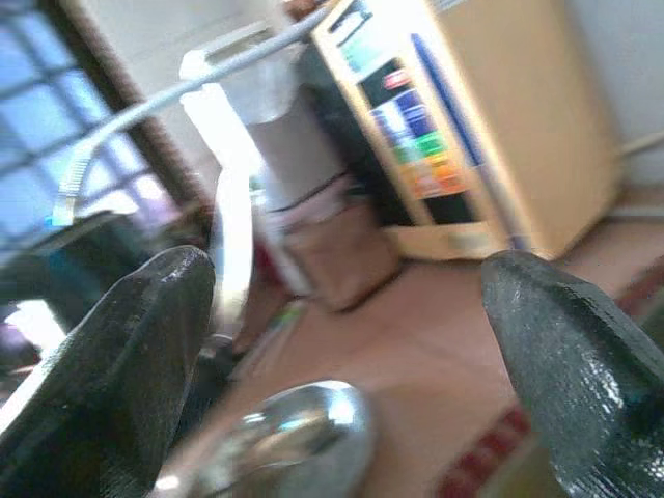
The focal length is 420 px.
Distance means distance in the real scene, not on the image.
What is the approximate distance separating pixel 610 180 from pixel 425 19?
233 mm

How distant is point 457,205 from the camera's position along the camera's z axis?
37.7 centimetres

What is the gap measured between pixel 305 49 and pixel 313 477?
0.41m

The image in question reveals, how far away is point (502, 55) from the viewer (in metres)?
0.31

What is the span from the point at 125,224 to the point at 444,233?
365 mm

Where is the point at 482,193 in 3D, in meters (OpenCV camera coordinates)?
(0.129, -0.040, 0.344)

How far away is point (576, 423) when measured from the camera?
0.07m

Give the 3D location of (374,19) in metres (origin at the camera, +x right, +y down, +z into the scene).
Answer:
(0.037, -0.181, 0.333)

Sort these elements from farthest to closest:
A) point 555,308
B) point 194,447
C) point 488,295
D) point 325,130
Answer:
point 325,130
point 194,447
point 488,295
point 555,308

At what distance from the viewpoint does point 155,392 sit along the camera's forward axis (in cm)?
6.7

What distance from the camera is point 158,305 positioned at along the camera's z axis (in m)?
0.07

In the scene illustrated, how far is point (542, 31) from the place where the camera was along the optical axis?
0.33 m

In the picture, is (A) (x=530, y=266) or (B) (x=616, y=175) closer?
(A) (x=530, y=266)

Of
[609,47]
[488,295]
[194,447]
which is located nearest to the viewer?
[488,295]

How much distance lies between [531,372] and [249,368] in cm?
49.3

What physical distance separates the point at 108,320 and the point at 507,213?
328mm

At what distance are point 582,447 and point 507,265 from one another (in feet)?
0.12

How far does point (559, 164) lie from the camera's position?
336 millimetres

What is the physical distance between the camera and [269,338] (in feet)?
1.89

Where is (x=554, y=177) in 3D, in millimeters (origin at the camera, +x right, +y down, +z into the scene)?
(185, -52, 334)

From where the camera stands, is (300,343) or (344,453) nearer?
(344,453)

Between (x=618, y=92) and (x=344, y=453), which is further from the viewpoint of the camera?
(x=618, y=92)

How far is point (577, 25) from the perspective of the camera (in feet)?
1.21
